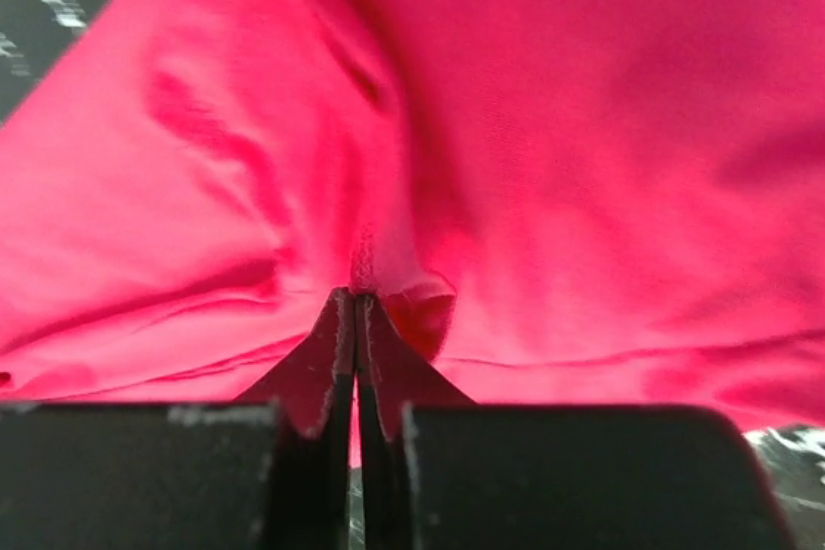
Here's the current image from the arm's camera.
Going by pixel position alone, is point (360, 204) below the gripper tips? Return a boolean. False.
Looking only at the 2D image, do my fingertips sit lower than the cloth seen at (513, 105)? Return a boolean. True.
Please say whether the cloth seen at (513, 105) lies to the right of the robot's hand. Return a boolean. true
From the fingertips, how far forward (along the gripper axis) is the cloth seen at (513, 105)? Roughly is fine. The cloth seen at (513, 105) is 0.03 m ahead.
